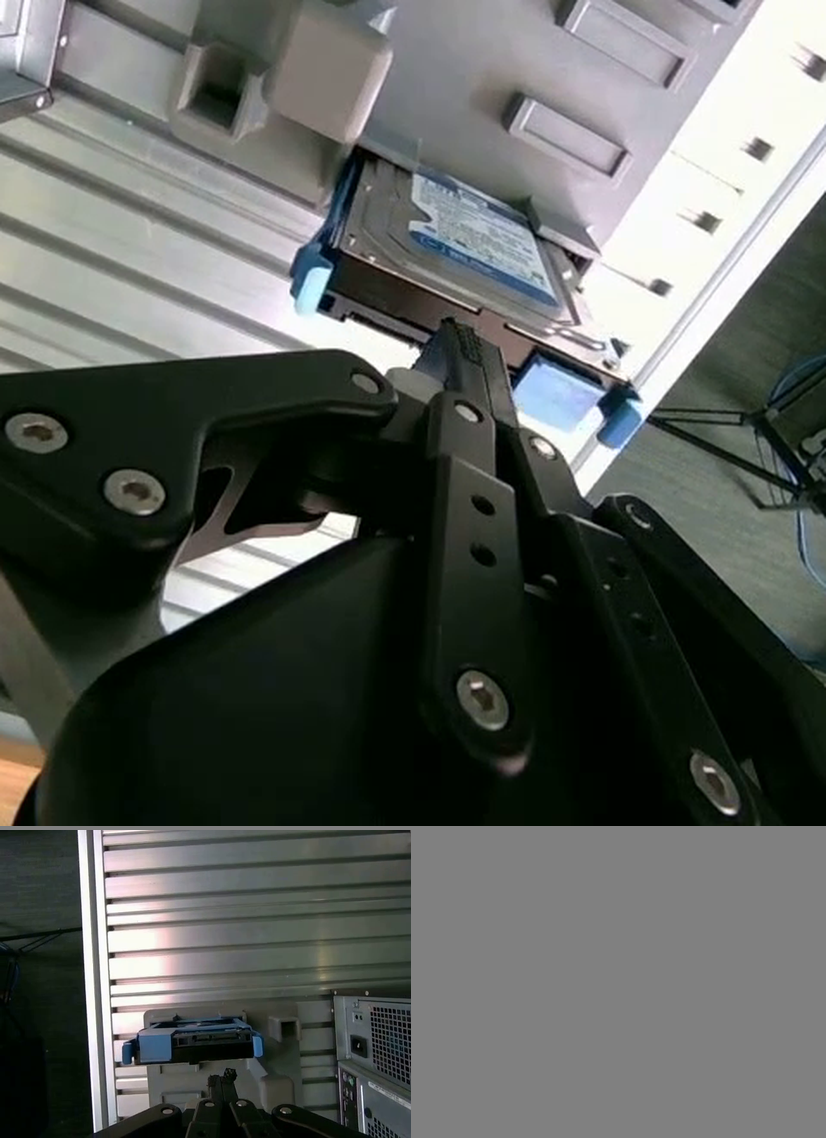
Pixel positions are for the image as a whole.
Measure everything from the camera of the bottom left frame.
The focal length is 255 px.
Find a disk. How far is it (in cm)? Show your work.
Location: (192, 1040)
Edge pixels: (122, 1046), (262, 1037)
Span in the image = √((262 - 122)² + (1046 - 1037)²) = 140 px
True span ≈ 11.2 cm
Depth = focal length × true span / span in the image = 255 × 11.2 / 140 = 20.4 cm
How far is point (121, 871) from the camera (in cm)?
37.2
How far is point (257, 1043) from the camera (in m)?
0.202
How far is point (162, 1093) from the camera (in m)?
0.351
